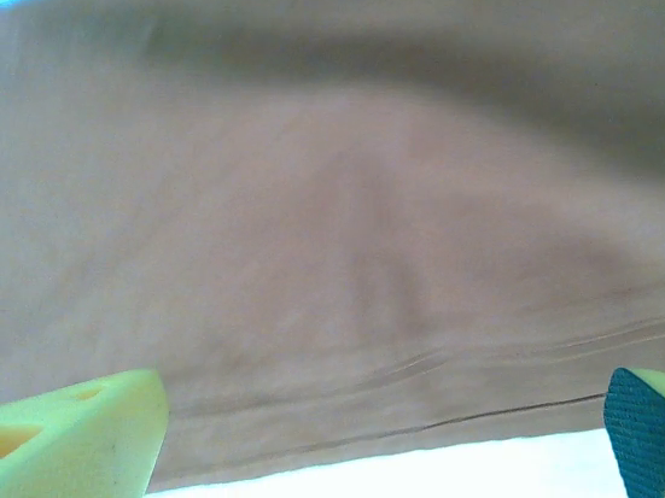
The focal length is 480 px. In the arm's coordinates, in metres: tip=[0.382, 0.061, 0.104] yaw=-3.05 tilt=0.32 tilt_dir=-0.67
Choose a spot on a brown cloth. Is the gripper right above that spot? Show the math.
Brown cloth: at (379, 179)
Spot straight below the gripper: (444, 253)
Gap right in the picture ~ -0.025 m
Gap up in the picture ~ 0.027 m
Picture right, in the arm's axes = (cos(yaw), sin(yaw)) = (cos(-3.05), sin(-3.05)) = (-0.996, -0.091)
Picture up, in the arm's axes = (-sin(yaw), cos(yaw)) = (0.091, -0.996)
Move = gap right * picture right + gap up * picture up = -0.025 * (-0.996, -0.091) + 0.027 * (0.091, -0.996) = (0.027, -0.025) m
Goal = tip + move = (0.382, 0.061) + (0.027, -0.025) = (0.409, 0.036) m
Distance to move = sqrt(0.027**2 + (-0.025)**2) = 0.037 m
Lined up (within 0.02 m)? 0.037 >= 0.02, so no
